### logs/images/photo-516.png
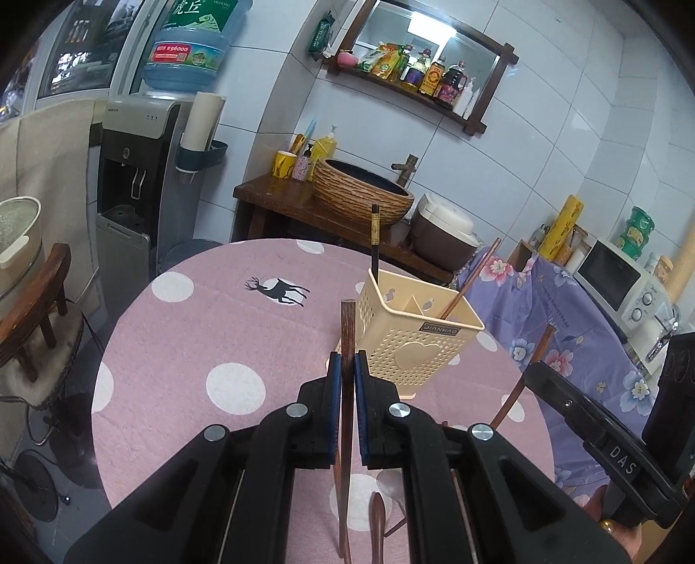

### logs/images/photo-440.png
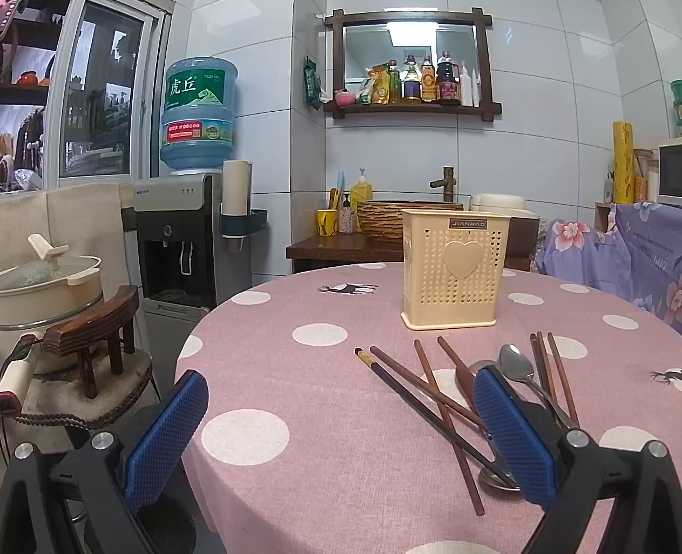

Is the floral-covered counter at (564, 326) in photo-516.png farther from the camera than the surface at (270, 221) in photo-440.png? Nope
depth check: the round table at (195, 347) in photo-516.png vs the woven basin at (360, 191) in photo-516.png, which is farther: The woven basin
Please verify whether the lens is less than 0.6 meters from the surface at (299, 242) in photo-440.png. Nope
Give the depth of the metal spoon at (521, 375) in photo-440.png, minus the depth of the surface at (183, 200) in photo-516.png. -0.445 meters
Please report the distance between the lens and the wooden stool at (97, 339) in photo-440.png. 0.392 meters
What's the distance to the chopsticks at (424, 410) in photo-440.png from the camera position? 0.254 meters
